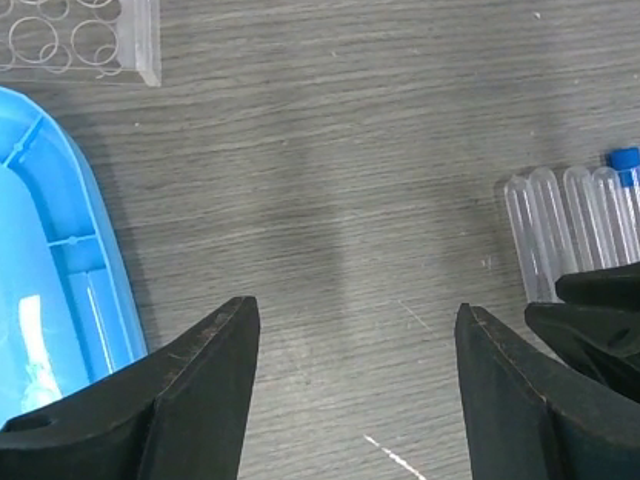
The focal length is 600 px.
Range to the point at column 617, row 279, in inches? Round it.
9 inches.
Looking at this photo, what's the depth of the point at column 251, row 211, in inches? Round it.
10 inches.
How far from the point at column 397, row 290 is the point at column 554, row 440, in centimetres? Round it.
19 centimetres.
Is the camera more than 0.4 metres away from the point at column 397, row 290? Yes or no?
No.
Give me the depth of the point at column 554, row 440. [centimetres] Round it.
7 centimetres.
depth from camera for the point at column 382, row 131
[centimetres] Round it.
26 centimetres.
